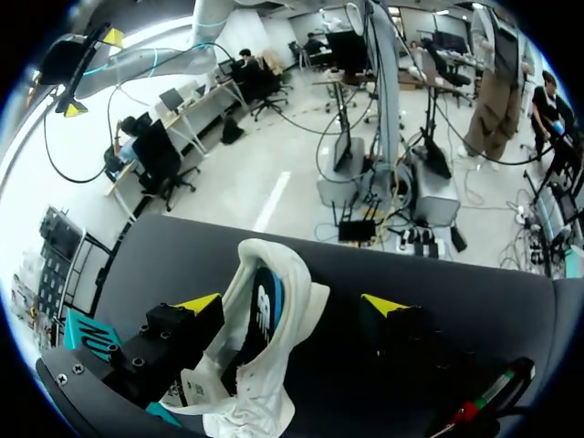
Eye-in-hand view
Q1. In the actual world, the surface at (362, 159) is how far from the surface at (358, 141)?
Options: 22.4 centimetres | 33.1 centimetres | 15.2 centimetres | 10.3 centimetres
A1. 15.2 centimetres

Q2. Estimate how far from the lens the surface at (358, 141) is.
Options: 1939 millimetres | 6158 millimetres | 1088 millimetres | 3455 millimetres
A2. 1088 millimetres

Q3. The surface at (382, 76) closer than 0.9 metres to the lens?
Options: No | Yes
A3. Yes

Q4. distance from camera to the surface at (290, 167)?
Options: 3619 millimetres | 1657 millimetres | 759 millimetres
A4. 1657 millimetres

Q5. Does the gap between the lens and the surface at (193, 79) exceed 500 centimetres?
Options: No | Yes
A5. No

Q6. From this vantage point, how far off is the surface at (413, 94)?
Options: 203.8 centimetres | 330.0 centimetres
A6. 203.8 centimetres

